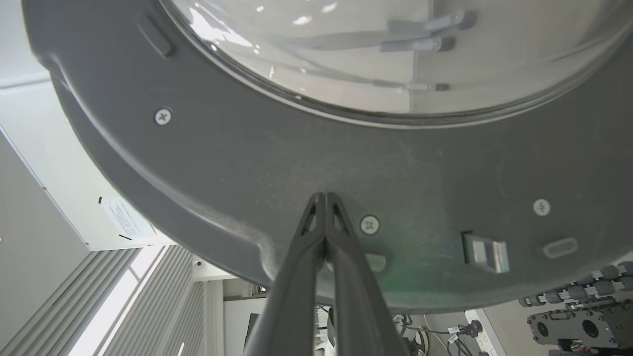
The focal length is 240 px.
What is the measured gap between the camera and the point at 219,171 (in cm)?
11.7

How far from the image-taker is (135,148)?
122 mm

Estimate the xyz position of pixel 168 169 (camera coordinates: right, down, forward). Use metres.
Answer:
(-0.072, -0.003, 0.117)

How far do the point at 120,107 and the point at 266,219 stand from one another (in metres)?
0.10

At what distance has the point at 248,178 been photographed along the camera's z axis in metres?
0.12

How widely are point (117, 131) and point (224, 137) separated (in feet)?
0.19

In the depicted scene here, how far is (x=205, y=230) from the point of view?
11.4 cm

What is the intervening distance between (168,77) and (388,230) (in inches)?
5.54

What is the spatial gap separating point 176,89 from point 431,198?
0.14 meters

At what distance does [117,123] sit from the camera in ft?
0.41

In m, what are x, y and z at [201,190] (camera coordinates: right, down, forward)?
(-0.054, 0.007, 0.114)

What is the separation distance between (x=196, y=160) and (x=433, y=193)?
0.379 ft

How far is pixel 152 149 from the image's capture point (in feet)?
0.40

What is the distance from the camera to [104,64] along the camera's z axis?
13.3 cm

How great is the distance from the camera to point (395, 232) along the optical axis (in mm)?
114

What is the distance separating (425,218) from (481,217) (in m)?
0.03

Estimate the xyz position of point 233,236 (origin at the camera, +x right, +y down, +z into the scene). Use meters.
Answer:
(-0.039, 0.028, 0.114)

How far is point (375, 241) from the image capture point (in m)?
0.11
